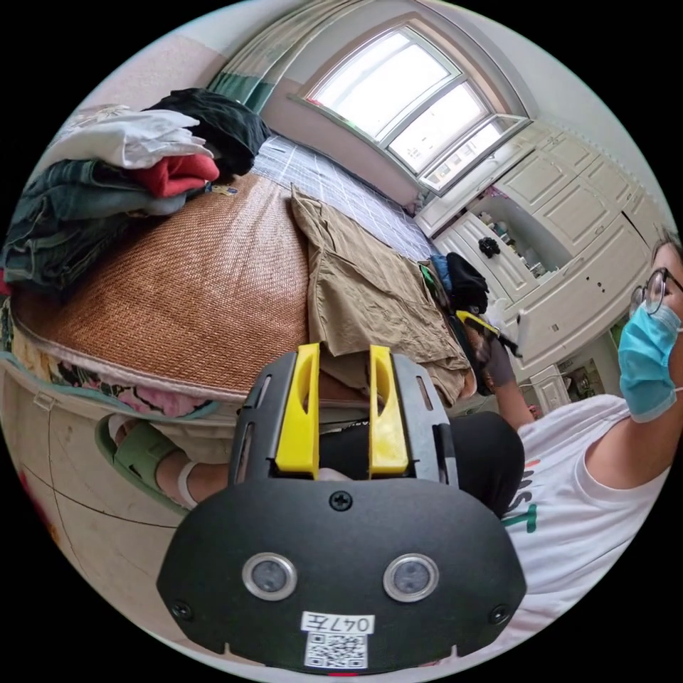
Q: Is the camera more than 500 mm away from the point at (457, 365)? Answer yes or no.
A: Yes.
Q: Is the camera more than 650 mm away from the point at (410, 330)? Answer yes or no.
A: Yes.
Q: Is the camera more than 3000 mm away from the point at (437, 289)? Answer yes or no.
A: No.
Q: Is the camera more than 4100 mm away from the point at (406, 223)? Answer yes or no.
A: No.
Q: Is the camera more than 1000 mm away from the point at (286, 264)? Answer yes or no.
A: No.
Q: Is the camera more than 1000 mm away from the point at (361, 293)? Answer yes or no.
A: No.
